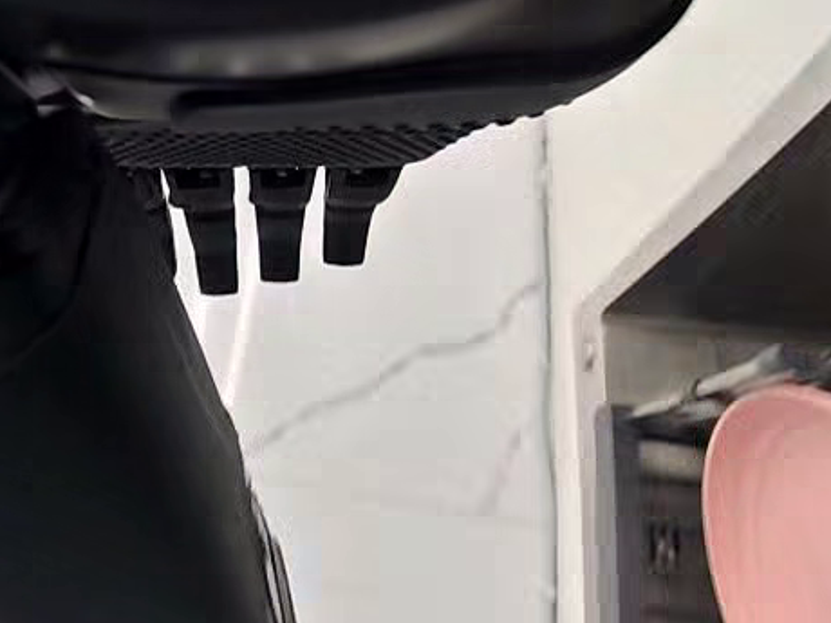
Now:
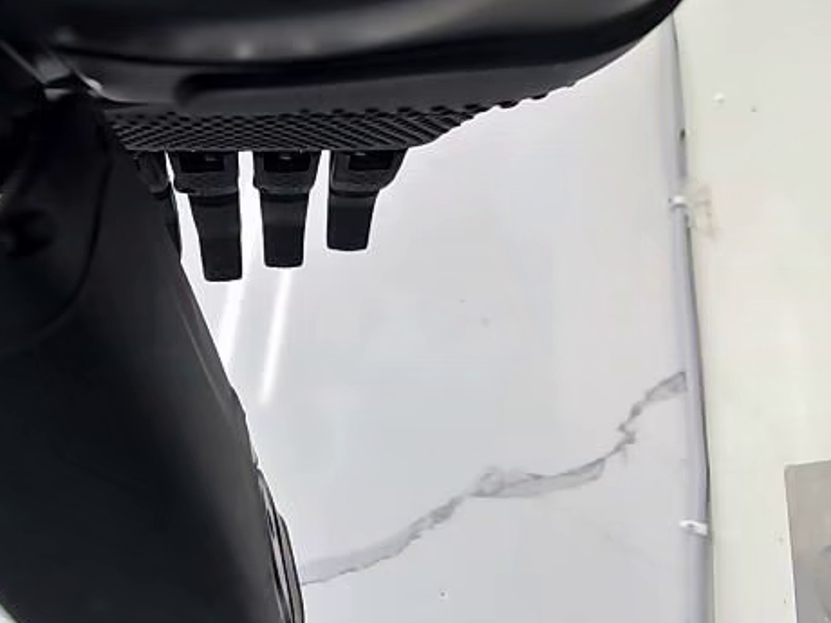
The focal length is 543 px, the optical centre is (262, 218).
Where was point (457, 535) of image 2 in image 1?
[373, 387]
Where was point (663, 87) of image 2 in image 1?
hidden
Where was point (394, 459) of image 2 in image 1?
[331, 345]
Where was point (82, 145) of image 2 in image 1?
on the gripper
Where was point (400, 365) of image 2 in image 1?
[333, 286]
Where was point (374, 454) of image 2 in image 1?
[318, 343]
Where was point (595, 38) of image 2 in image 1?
on the gripper
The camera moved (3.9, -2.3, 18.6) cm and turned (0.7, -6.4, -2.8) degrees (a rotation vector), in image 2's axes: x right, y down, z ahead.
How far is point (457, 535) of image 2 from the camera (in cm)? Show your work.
Match in image 1: (373, 387)
Lens distortion: small
Corrected for the turn = (373, 387) rotated by (-0.7, 6.4, 2.8) degrees = (430, 406)
Shift in y = 406 - 535 = -129 px
Pixels from centre = 406 - 218 = 188 px
Depth = (focal length × move down - pixels from centre × move ahead) / shift = (543 × (-2.3) - 188 × 18.6) / (-129) = (-1248.9 - 3496.8) / (-129) = -4745.7 / (-129) = 36.8 cm
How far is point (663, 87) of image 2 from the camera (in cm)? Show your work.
Match in image 1: hidden, so can't triangulate
Depth by eye ≈ 48.2 cm
